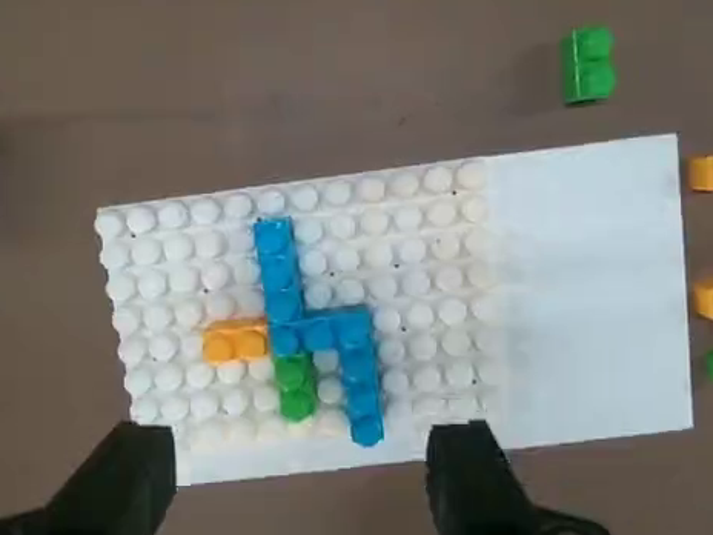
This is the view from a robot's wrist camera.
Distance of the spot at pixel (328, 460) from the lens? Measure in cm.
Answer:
That's 62.2cm.
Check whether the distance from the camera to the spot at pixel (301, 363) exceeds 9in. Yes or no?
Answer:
yes
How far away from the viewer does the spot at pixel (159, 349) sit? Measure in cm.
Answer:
Maybe 58.1cm.
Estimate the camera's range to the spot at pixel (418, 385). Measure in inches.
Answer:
I'd say 23.0in.
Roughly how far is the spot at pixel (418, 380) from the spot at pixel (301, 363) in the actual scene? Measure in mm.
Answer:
It's about 117mm.
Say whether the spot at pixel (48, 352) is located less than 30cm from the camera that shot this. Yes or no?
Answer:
no
